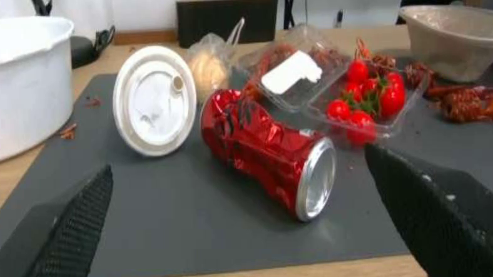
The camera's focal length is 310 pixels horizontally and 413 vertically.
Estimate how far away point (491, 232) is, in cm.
7.0
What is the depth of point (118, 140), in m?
0.377
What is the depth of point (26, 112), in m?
0.346
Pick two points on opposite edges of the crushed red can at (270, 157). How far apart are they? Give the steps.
Physical size: about 13.4 cm
Opposite edges: (201, 122), (331, 188)
Size in the image = sqrt((331 - 201)^2 + (188 - 122)^2) = 146 px
